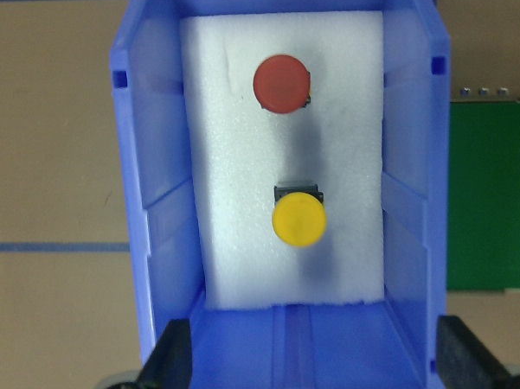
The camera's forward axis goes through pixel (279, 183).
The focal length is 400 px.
Where in 3D space is the red button, relative to the camera? Use the camera axes x right, y down, z forward and give the answer in centimetres.
Answer:
0.2, -6.9, 26.2
